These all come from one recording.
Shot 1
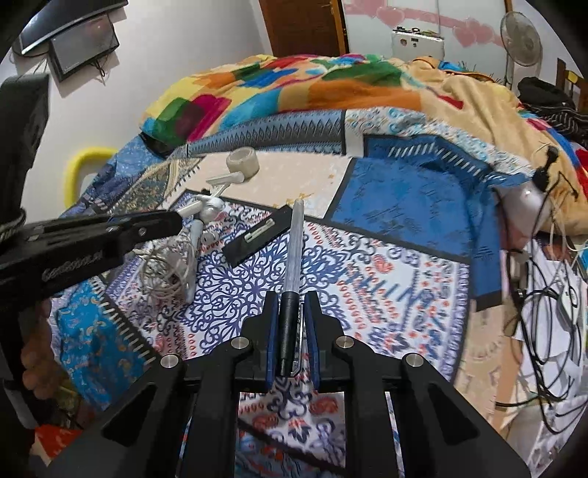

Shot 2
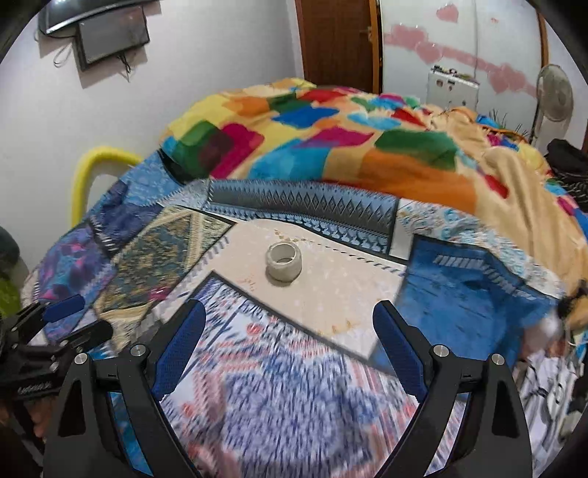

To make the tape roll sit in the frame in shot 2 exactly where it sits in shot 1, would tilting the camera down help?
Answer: Yes.
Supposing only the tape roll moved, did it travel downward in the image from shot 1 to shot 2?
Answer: Yes.
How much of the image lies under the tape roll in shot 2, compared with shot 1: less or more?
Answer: Less.
